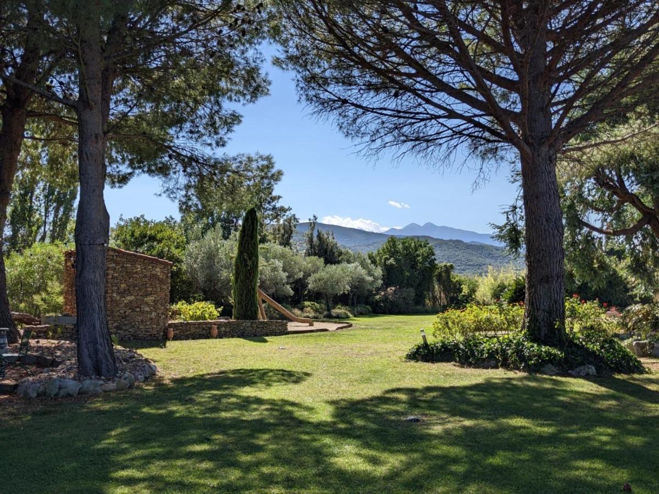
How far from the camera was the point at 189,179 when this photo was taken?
35.7 ft

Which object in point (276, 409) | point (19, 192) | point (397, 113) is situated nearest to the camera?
point (276, 409)

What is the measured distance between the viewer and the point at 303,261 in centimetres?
2525

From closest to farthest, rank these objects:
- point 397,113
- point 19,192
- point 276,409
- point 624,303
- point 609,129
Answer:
point 276,409 → point 397,113 → point 609,129 → point 624,303 → point 19,192

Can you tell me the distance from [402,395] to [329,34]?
627 centimetres

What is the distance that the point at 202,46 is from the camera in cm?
947

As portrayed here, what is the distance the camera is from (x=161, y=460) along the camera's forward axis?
12.7ft

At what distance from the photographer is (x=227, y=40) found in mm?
9594

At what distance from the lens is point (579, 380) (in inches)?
293

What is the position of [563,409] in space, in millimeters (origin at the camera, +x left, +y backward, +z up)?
(-2565, -5633, -1787)

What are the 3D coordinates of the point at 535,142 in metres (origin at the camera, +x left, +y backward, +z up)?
(-3.59, -8.95, 1.82)

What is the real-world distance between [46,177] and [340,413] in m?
11.6

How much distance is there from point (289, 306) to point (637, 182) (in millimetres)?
14122

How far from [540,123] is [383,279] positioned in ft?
75.8

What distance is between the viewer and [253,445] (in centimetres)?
428

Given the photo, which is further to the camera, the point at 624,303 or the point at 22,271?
the point at 624,303

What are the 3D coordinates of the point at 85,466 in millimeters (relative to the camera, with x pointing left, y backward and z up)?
(1779, -3740, -1603)

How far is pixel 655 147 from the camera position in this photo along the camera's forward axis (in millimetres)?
11852

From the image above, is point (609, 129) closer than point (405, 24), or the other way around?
point (405, 24)

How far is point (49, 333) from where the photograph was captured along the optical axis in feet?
36.5

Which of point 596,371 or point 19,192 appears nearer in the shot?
point 596,371

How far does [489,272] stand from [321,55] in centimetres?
2147

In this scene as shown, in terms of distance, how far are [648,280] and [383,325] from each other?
8595 mm
